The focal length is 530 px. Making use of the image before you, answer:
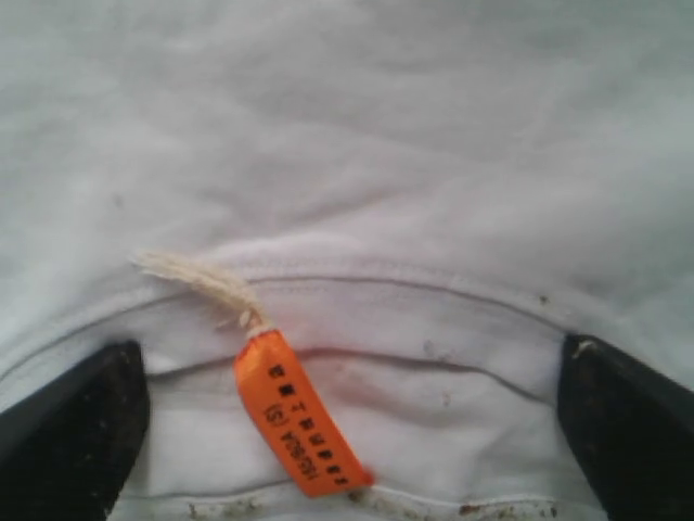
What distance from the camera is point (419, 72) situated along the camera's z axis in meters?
0.104

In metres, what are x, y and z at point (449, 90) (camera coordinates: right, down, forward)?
(0.020, -0.029, 0.105)

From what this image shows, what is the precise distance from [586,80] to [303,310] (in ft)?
0.244

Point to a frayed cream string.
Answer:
(201,280)

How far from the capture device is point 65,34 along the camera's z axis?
0.331 ft

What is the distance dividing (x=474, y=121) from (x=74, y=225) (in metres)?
0.085

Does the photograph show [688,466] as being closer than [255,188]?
Yes

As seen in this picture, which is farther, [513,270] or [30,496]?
[513,270]

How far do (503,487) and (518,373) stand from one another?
3.1 cm

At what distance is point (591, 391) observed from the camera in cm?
10.8

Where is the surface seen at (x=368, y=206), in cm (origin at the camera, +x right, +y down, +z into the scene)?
(0.5, -0.6, 11.2)

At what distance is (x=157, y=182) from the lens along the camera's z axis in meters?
0.110

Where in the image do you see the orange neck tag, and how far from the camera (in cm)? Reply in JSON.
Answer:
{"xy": [291, 427], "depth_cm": 11.0}

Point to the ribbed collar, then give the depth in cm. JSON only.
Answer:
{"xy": [455, 299], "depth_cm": 11.8}

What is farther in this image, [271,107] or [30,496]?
[271,107]

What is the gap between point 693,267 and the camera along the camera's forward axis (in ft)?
0.384

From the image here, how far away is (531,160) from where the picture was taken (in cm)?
11.0

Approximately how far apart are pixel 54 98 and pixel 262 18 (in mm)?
43

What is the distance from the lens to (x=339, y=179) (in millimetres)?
110

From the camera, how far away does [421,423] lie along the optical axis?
12.6 centimetres
